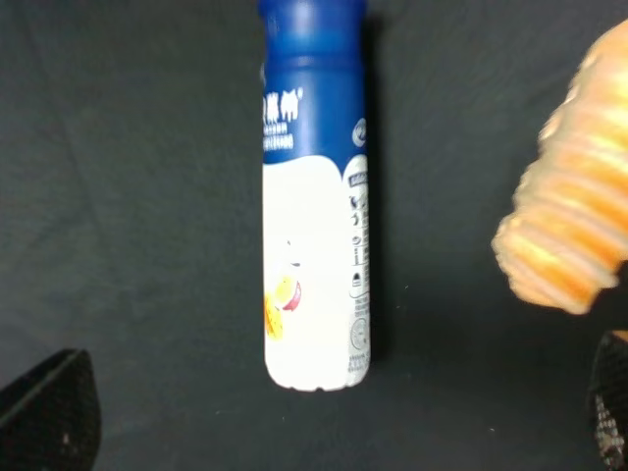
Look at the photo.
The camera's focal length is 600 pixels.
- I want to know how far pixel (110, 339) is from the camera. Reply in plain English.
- 12.3 inches or so.
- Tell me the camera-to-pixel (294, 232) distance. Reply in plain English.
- Depth: 10.4 inches.
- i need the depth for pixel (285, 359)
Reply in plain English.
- 10.7 inches from the camera.
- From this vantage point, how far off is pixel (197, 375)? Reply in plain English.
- About 12.4 inches.
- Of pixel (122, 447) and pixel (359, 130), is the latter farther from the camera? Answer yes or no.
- No.
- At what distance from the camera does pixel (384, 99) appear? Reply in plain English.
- It's about 12.1 inches away.
